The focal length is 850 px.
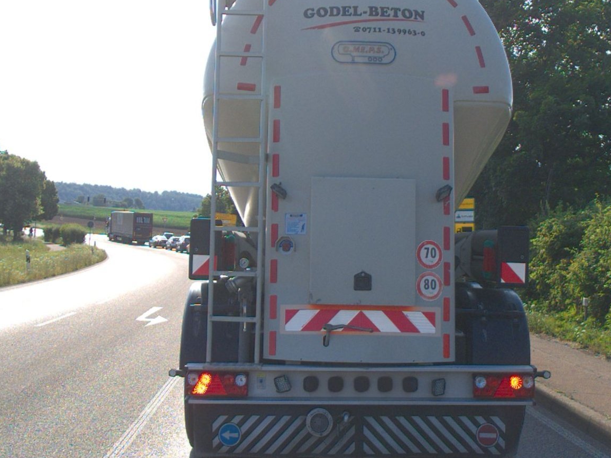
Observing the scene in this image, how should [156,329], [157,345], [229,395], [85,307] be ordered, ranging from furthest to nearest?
1. [85,307]
2. [156,329]
3. [157,345]
4. [229,395]

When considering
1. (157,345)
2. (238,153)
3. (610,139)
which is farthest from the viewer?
(610,139)

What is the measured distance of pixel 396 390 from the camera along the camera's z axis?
19.1ft

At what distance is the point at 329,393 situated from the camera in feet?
19.1

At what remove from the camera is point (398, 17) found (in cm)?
623

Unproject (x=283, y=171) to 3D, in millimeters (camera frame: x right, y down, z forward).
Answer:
(-159, -384, 6045)

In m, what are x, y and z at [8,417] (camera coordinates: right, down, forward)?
(-2.63, 1.59, 7.60)

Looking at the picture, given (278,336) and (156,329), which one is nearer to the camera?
(278,336)

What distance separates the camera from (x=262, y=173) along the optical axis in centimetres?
676

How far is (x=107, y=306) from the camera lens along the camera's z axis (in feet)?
68.4

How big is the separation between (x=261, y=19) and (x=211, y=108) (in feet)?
2.43

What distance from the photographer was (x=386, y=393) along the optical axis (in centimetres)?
594

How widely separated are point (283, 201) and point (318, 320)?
33.5 inches

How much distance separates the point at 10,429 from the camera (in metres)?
7.08

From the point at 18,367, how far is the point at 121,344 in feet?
8.78

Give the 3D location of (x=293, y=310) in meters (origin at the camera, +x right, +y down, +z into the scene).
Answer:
(-0.09, 0.54, 5.91)

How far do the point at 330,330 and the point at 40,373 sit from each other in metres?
5.53

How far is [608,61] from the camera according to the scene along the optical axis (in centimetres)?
2656

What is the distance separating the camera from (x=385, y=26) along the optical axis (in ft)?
20.4

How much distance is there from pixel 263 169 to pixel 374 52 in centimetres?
125

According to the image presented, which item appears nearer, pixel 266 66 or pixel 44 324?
pixel 266 66

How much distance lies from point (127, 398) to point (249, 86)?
3.78 m

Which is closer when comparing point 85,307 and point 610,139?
point 85,307
